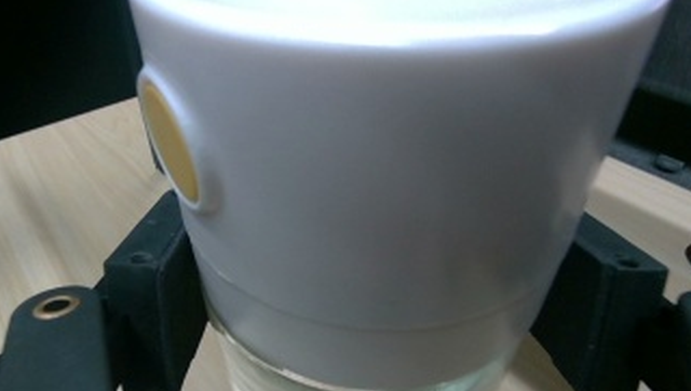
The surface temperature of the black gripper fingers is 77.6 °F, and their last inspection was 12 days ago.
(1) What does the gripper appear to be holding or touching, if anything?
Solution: The gripper appears to be holding a white, rounded object with a transparent lower part.
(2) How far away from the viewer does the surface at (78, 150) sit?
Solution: 52 centimeters.
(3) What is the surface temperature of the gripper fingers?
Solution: 77.6 °F
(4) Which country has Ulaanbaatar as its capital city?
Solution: Mongolia
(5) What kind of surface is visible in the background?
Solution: A light wood-grain surface
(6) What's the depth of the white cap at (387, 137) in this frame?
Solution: 5 centimeters.
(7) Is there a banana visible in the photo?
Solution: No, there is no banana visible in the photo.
